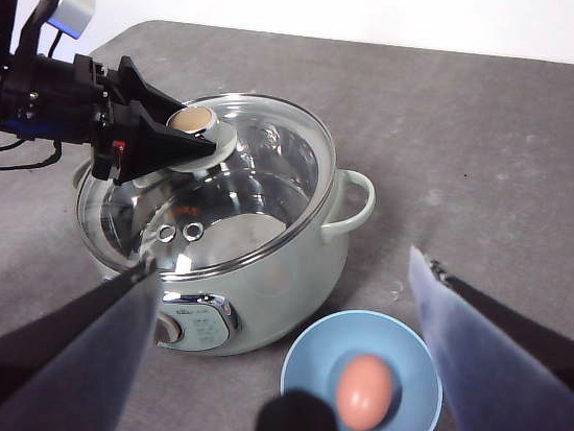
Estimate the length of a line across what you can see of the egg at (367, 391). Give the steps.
Physical size ≈ 4.4 cm
Edge pixels: (335, 391), (392, 391)
Size in pixels = 392 - 335 = 57 px
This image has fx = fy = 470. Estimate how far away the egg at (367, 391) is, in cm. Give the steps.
Distance = focal length * physical size / size in pixels = 470 * 4.4 / 57 = 36.3 cm
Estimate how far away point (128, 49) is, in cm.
96.6
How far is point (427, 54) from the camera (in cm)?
77.6
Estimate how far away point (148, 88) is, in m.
0.40
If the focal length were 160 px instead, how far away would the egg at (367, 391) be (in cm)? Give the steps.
Distance = focal length * physical size / size in pixels = 160 * 4.4 / 57 = 12.4 cm
